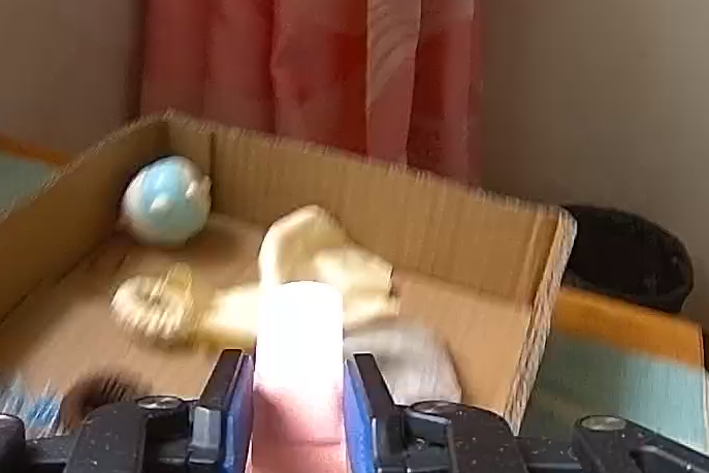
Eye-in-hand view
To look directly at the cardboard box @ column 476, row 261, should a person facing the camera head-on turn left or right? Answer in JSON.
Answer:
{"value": "left"}
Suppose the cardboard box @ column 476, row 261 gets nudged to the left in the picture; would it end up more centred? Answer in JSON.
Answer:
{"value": "yes"}
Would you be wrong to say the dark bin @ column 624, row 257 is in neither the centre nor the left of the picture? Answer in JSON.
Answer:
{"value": "no"}
